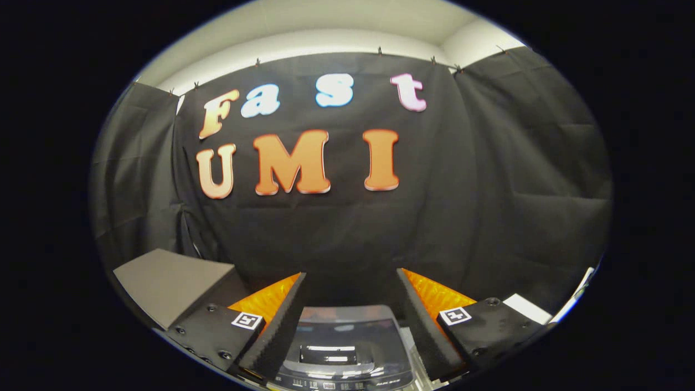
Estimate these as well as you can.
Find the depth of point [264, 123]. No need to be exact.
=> 0.81 m
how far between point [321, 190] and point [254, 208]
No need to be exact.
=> 0.38 m
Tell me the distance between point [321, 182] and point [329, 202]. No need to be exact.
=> 0.12 m
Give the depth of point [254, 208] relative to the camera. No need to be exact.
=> 0.85 m
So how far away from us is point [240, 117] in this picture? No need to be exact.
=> 0.78 m
